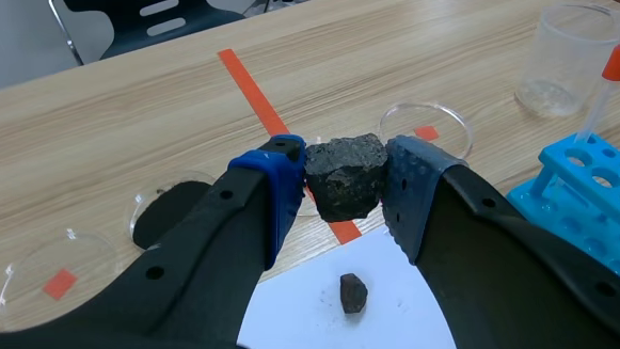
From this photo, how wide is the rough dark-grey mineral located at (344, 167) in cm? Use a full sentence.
The rough dark-grey mineral located at (344, 167) is approximately 2.4 cm in width.
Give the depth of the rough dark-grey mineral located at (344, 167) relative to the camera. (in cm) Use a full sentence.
The rough dark-grey mineral located at (344, 167) appears at a camera distance of 12.8 cm.
